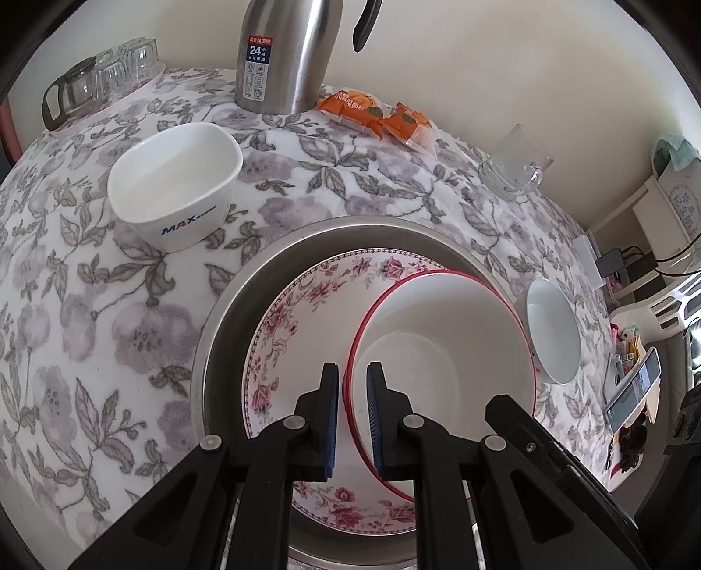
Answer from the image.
[request] Tell me how far into the scene point column 266, row 161 sits, measured from the camera. Say it as you would aloud.
[reply] twenty-five centimetres
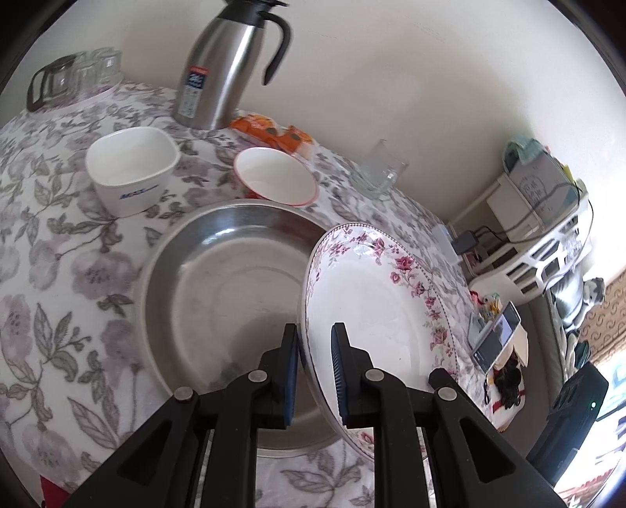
[request] Tell me how far into the scene point column 320, row 347 sits, measured from the camera. Say it as you would aloud.
[reply] thirteen centimetres
